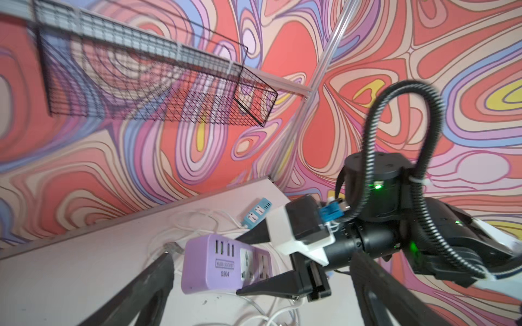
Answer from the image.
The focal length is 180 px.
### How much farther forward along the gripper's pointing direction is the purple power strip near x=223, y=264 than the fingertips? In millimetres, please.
Approx. 62 millimetres

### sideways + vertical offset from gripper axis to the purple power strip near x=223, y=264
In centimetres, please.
4 centimetres left, 9 centimetres down

